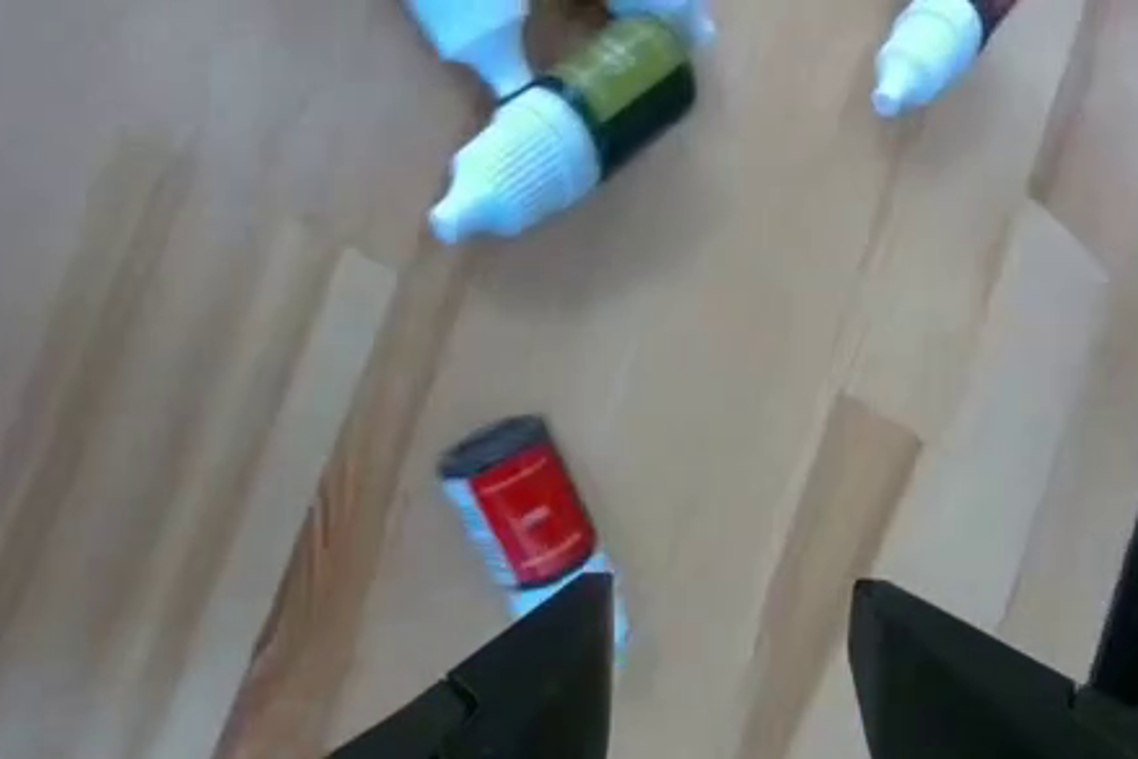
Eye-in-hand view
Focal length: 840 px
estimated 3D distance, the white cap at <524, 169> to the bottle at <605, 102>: 1.7 centimeters
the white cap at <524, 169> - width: 1.7 centimeters
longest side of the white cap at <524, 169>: 2.8 centimeters
